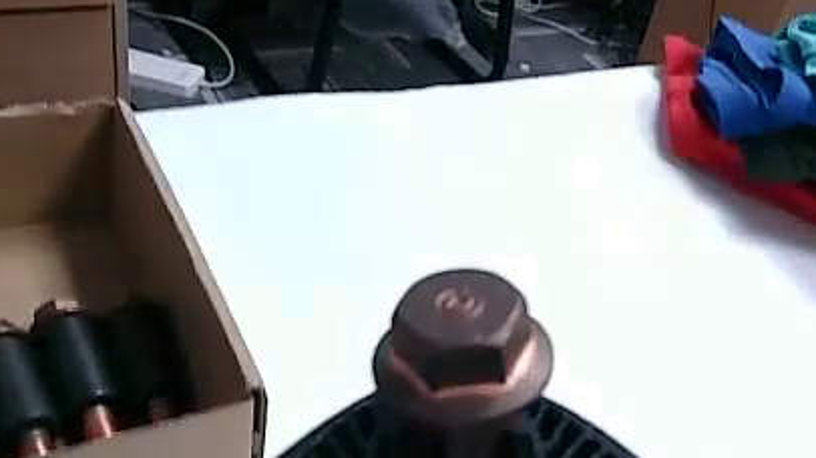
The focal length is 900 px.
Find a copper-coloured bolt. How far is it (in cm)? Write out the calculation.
Pixel: (463, 354)
Opposite edges: (378, 387), (517, 417)
Span in the image = √((517 − 378)² + (417 − 387)²) = 142 px
True span ≈ 1.8 cm
Distance from the camera = focal length × true span ÷ span in the image = 900 × 1.8 ÷ 142 = 11.4 cm
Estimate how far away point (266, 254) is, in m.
0.373
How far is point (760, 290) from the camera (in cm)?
42.9
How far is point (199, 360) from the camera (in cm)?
28.5
